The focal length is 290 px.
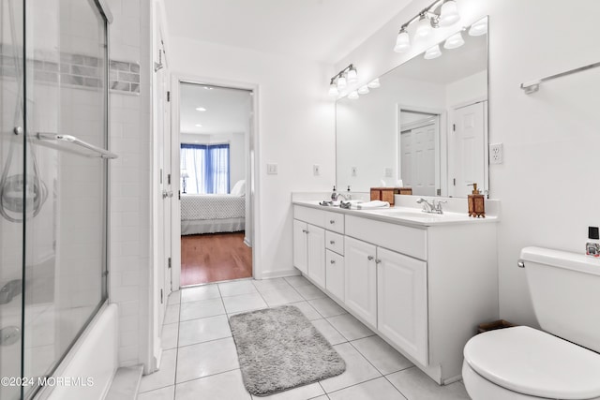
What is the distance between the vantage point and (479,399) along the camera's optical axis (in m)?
0.92

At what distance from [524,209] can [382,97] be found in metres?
1.49

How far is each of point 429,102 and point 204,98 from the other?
4066 millimetres

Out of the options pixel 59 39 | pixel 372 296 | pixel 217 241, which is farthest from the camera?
pixel 217 241

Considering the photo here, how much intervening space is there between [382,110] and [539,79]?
127cm

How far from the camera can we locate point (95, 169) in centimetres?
129

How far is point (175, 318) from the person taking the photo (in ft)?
6.90

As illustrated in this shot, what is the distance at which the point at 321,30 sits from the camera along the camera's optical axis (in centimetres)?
257

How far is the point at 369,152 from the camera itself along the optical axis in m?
2.72

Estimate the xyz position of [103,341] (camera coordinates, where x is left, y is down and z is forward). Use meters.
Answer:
(0.82, 0.59, 1.21)

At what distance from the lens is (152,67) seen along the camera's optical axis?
148 centimetres

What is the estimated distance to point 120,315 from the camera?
4.71 feet

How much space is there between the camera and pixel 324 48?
290cm

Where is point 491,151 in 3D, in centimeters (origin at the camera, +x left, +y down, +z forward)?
(-104, -27, 157)

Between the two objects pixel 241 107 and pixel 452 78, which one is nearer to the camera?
pixel 452 78

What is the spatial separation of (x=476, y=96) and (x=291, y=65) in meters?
1.97

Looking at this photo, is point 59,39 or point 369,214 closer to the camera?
point 59,39

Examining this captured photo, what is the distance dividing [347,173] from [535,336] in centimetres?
215

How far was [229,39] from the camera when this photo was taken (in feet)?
8.95

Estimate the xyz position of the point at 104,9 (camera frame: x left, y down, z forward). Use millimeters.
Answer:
(902, -878, 1333)

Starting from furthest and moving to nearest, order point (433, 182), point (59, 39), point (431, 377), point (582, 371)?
1. point (433, 182)
2. point (431, 377)
3. point (59, 39)
4. point (582, 371)

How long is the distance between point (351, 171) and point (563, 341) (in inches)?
84.7
